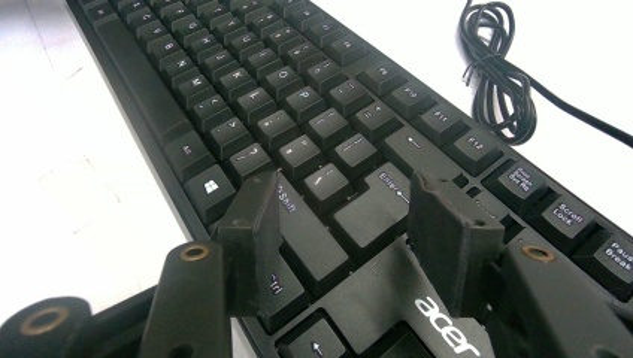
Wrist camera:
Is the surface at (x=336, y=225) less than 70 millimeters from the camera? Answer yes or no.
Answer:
no
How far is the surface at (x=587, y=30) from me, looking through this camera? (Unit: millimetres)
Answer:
Estimated at 212 millimeters.
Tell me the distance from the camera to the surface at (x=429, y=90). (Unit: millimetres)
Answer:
The depth is 154 millimeters.
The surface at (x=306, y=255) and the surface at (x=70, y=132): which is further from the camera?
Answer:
That's the surface at (x=70, y=132).
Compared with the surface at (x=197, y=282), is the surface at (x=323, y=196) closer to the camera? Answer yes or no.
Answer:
no
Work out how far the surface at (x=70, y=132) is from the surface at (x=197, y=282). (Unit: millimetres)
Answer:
Close to 168 millimeters.
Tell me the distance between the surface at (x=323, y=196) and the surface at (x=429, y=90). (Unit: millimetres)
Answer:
approx 76 millimeters
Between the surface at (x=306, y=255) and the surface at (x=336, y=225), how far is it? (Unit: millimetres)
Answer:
roughly 16 millimeters
